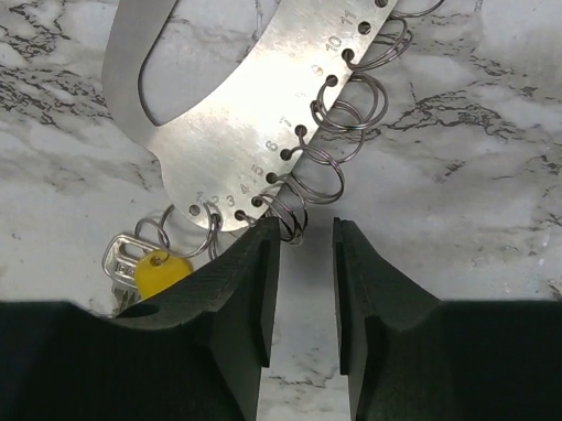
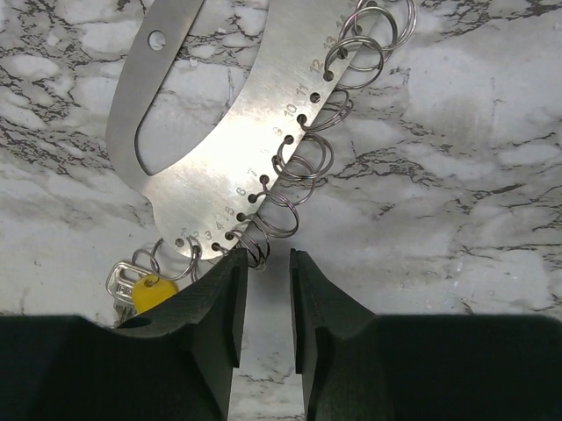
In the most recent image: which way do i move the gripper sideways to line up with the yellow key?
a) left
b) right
a
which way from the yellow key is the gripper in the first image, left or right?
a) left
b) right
b
